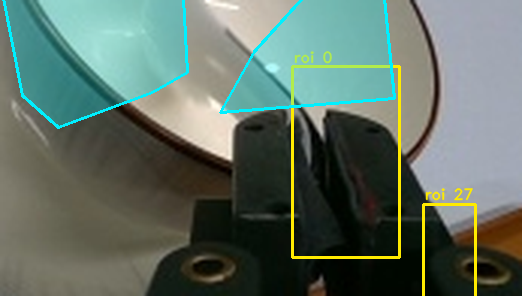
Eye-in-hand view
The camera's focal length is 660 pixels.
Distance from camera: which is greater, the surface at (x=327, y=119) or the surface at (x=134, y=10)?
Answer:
The surface at (x=134, y=10)
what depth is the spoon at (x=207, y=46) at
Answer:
16.8 cm
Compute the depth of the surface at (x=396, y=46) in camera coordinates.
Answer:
18.3 cm
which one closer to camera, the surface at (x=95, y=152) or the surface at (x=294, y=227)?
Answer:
The surface at (x=294, y=227)
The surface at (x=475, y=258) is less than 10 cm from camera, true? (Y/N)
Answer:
Y
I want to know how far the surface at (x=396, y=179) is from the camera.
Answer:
9.0 cm
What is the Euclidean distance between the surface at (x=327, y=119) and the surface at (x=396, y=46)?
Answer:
7.8 cm
